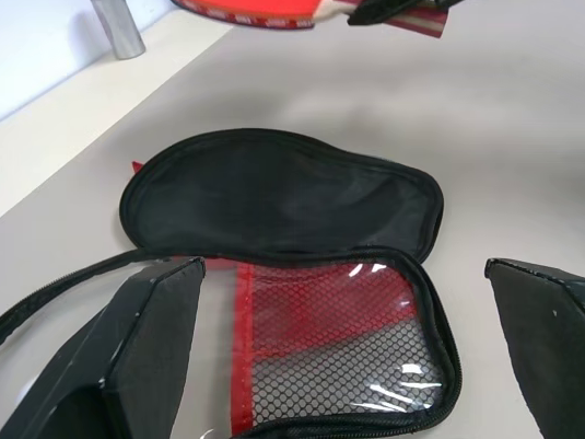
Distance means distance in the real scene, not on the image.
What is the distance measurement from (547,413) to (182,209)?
1.068ft

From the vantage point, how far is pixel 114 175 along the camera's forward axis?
0.431 m

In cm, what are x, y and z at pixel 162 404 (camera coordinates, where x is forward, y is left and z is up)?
(7.4, 2.2, -3.2)

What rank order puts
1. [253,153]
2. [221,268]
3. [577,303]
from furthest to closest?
[253,153]
[221,268]
[577,303]

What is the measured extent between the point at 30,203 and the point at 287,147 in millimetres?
255

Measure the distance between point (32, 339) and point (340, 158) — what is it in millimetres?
271

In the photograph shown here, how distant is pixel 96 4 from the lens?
664mm

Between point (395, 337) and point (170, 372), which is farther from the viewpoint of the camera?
point (395, 337)

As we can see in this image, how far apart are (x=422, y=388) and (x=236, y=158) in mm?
270

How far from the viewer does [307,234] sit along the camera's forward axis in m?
0.316

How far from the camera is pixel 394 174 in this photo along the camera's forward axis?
354 mm

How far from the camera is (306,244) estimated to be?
1.011 feet

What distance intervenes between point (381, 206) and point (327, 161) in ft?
0.258

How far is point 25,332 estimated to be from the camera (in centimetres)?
29.4

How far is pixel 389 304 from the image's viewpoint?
0.840 ft

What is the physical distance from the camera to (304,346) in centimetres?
24.0

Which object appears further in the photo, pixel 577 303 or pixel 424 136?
pixel 424 136

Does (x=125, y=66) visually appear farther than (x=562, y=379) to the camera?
Yes

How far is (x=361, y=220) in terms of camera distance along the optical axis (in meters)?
0.319

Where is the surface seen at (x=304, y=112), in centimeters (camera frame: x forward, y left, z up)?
(45.5, -1.3, 11.2)

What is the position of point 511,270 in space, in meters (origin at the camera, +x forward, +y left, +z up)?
(0.092, -0.048, -0.011)

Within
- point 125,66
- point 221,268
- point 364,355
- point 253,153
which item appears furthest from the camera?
point 125,66

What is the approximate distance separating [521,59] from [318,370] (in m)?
0.419
